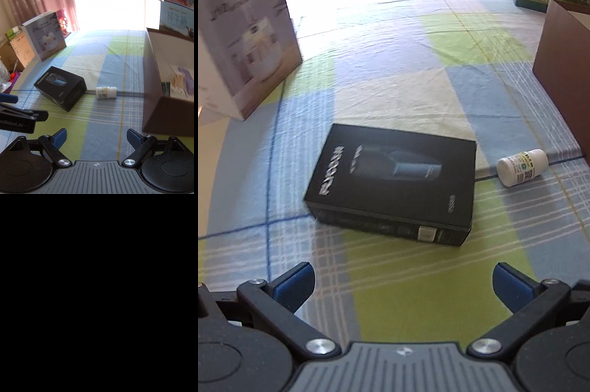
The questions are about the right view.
Which has the larger depth value, the white pill bottle @ x=522, y=166 or the black shaver box @ x=394, y=179? Answer: The white pill bottle
Judging by the image, how wide do you think the white pill bottle @ x=522, y=166 is? Answer: About 2.7 centimetres
Please give distance of the checked tablecloth @ x=429, y=296 from the black shaver box @ x=394, y=179. Answer: About 9.3 centimetres
What's the distance from my viewpoint to the checked tablecloth @ x=429, y=296? Answer: About 20.8 centimetres
